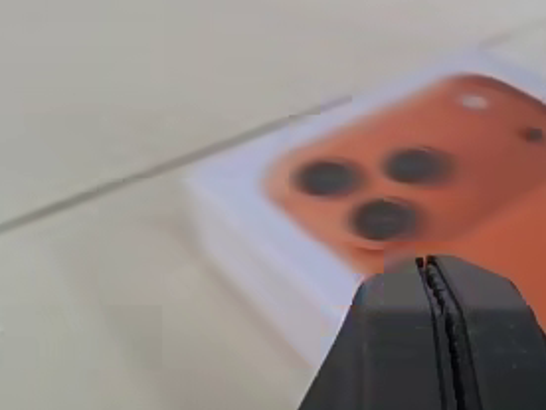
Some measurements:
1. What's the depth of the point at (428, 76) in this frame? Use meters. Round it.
0.21 meters
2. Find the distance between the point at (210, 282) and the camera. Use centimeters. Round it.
20 centimeters
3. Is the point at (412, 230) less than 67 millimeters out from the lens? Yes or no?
no
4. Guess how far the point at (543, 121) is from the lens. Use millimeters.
186 millimeters
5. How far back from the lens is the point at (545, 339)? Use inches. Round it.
3 inches
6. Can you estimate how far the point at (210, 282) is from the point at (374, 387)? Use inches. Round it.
5 inches
